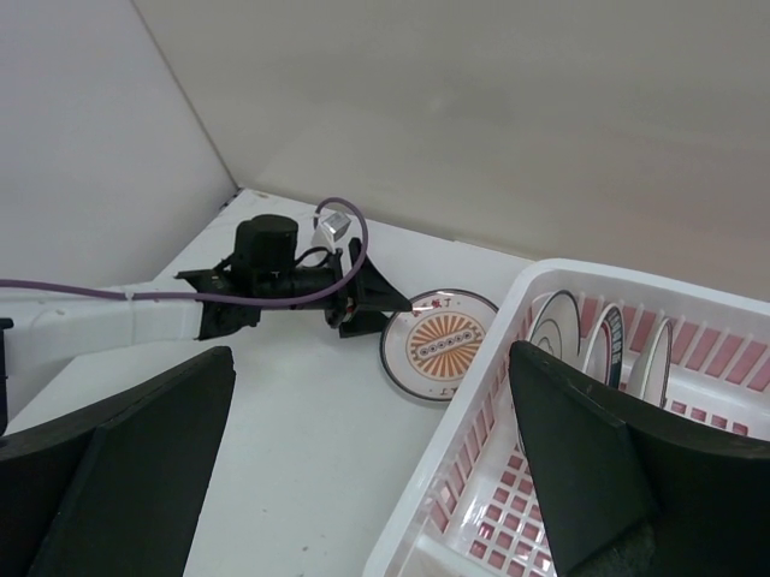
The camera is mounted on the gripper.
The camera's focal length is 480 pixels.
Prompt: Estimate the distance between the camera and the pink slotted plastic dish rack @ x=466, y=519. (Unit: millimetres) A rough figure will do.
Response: 498mm

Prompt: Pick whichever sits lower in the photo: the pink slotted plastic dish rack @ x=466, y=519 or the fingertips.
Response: The pink slotted plastic dish rack @ x=466, y=519

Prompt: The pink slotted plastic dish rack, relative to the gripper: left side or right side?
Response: Right

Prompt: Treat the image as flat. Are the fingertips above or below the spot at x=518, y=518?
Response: Above

